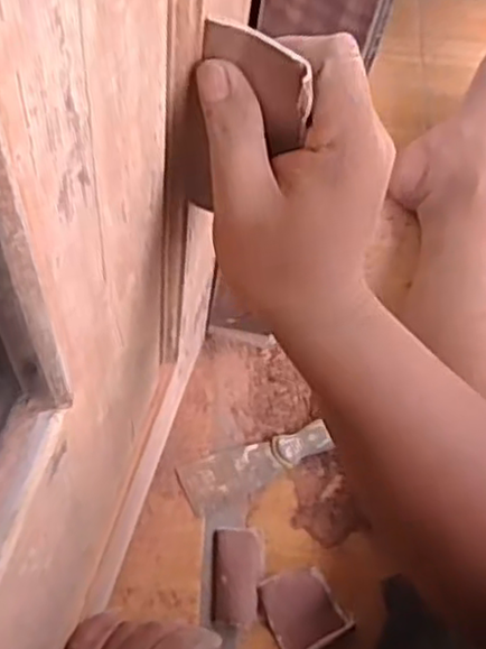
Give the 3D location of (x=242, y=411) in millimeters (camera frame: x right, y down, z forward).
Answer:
(-1, 84, 719)

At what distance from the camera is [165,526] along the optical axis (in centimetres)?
64.7

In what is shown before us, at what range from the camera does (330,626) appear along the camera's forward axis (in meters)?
0.623

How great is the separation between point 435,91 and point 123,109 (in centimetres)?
73.1

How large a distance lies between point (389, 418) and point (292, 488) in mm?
332

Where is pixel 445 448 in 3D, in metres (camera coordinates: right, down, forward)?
(0.098, 0.061, 0.373)

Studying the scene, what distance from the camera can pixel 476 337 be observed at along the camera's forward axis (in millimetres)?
682

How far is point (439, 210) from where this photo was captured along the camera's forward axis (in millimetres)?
785

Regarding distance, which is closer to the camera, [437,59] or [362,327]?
[362,327]

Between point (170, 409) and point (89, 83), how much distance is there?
1.617 ft

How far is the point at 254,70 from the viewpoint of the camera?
323mm

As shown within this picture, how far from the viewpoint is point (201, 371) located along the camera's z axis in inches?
28.31

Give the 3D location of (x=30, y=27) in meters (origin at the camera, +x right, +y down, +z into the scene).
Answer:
(-0.046, -0.063, 0.168)

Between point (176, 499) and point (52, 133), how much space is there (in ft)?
1.658

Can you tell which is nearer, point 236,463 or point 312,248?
point 312,248

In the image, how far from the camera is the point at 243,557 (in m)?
0.634

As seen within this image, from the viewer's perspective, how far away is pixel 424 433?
0.371 meters

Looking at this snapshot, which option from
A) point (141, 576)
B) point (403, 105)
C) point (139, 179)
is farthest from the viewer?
point (403, 105)

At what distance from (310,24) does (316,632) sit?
459mm

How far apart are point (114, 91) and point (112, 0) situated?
31 mm

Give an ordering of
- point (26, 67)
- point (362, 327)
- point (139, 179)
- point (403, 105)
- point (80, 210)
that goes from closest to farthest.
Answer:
1. point (26, 67)
2. point (80, 210)
3. point (139, 179)
4. point (362, 327)
5. point (403, 105)

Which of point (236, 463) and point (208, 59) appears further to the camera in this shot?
point (236, 463)

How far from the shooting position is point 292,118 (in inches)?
12.83
